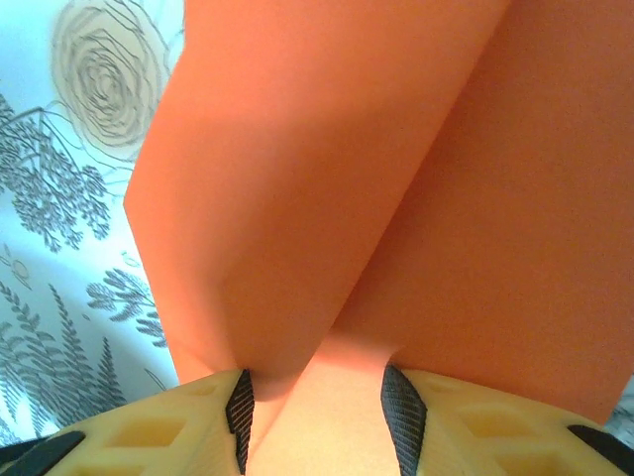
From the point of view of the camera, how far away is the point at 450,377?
0.274ft

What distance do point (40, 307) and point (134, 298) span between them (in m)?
0.056

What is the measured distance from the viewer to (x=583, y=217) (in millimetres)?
64

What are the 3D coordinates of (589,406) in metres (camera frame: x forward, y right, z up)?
(0.075, 0.053, -0.033)

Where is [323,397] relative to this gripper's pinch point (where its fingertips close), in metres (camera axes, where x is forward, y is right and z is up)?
(0.008, 0.000, -0.006)

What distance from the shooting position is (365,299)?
8.7 centimetres

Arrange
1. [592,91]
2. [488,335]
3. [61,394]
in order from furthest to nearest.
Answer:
[61,394], [488,335], [592,91]

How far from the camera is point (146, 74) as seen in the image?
9.0cm

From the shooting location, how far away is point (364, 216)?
0.258 feet

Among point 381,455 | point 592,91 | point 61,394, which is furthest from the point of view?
point 61,394

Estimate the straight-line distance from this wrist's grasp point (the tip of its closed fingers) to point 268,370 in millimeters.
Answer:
16

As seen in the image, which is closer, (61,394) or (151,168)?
(151,168)

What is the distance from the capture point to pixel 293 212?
0.272 ft

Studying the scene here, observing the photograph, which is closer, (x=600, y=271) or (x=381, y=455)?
(x=600, y=271)

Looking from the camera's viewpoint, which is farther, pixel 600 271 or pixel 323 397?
pixel 323 397

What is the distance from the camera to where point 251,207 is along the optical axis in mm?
86

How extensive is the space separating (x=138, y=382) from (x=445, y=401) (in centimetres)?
11.2

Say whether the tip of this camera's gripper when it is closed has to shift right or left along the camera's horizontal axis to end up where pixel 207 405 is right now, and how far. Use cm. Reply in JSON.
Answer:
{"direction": "left", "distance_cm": 2.2}

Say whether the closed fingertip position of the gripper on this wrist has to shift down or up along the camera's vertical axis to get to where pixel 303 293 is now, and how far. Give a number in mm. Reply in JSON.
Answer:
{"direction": "up", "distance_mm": 23}

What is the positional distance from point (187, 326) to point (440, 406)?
70mm

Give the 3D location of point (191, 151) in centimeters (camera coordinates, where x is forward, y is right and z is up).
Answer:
(8.8, -2.9, 2.0)

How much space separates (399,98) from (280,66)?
2.4 cm

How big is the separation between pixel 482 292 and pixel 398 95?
0.041 meters

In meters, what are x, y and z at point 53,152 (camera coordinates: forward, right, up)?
(0.112, -0.078, 0.025)

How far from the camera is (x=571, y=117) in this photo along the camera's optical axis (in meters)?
0.060

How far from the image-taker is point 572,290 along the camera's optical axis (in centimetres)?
6.9

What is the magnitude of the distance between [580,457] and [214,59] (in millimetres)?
93
